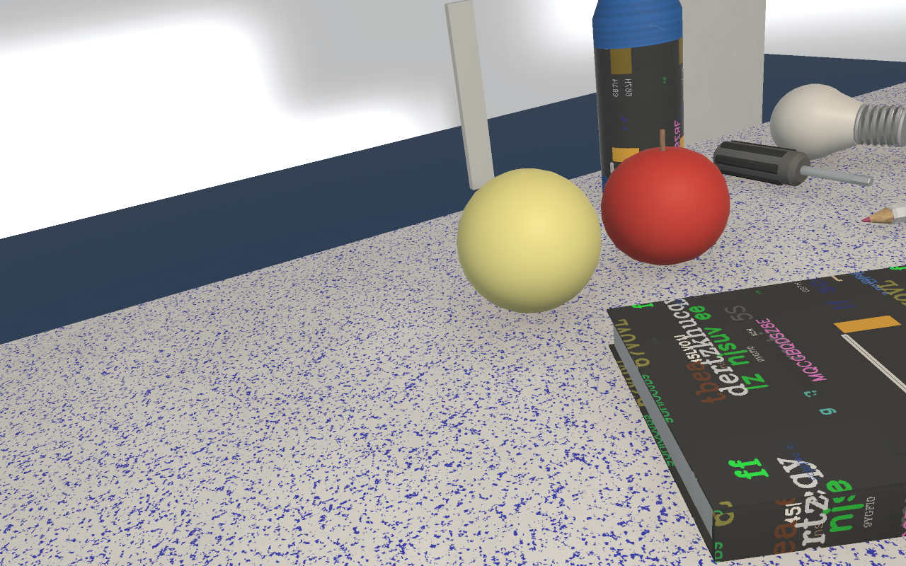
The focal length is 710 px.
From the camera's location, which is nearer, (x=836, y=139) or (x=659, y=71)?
(x=659, y=71)

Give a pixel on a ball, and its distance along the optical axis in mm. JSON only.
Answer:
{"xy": [529, 240], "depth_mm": 299}

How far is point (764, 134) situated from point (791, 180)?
0.442 ft

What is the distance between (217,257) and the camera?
3.267m

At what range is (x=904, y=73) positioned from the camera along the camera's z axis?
458.3cm

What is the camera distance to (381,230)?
327.8 cm

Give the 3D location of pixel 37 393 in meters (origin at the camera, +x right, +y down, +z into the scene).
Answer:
(-0.196, 0.052, 0.337)

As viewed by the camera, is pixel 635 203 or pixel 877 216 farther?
pixel 877 216

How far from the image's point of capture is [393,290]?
1.265 ft

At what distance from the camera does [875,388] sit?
0.727 ft

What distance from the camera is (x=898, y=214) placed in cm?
36.5

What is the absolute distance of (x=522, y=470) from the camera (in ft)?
0.780

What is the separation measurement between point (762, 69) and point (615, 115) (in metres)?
1.553

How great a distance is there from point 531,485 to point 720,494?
0.202 ft

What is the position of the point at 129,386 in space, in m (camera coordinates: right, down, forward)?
(-0.150, 0.048, 0.330)

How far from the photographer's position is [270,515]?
0.772 ft

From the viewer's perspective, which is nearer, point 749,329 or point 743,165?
point 749,329

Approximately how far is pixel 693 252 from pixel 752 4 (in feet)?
5.282
